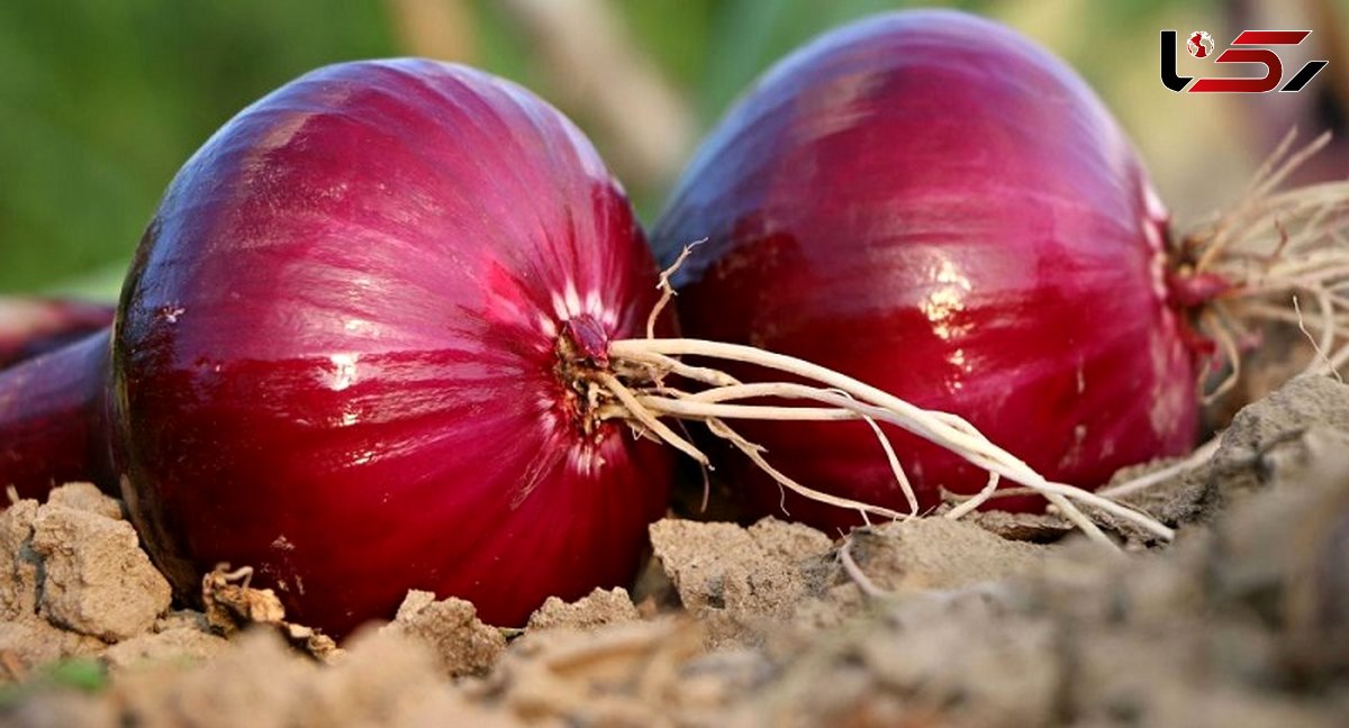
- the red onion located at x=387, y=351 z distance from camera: 30 centimetres
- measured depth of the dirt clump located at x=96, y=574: 31 centimetres
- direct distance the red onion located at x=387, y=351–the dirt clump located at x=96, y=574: 5 centimetres
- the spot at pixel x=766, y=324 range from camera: 35 centimetres
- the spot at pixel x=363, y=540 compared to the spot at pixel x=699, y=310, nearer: the spot at pixel x=363, y=540
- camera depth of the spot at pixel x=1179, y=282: 36 centimetres
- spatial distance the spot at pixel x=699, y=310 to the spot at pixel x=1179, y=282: 8 centimetres
